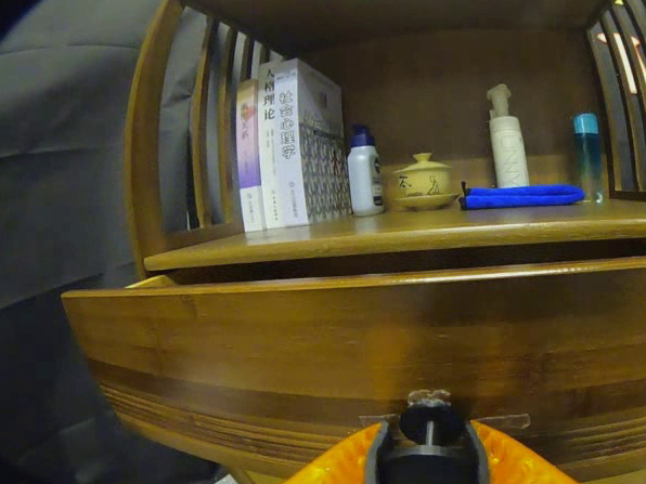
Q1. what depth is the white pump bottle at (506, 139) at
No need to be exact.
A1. I'd say 16 in.

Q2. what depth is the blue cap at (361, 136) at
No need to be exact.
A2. I'd say 18 in.

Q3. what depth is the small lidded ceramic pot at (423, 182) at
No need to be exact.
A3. I'd say 17 in.

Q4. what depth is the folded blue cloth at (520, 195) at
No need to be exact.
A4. I'd say 14 in.

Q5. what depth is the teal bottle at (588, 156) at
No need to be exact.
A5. I'd say 14 in.

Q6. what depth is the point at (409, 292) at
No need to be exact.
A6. I'd say 5 in.

